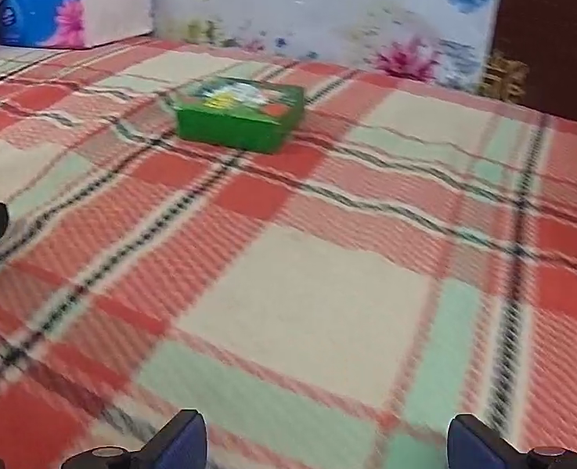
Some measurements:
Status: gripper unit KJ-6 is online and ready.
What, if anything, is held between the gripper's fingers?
Nothing
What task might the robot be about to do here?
Possibly picking up the green box
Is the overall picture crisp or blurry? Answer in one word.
Blurry
Which is closer: the spot at <77, 11>, the small green box at <241, 114>?
Weighing the spot at <77, 11> against the small green box at <241, 114> for camera distance, the nearer is the small green box.
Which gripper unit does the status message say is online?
KJ-6
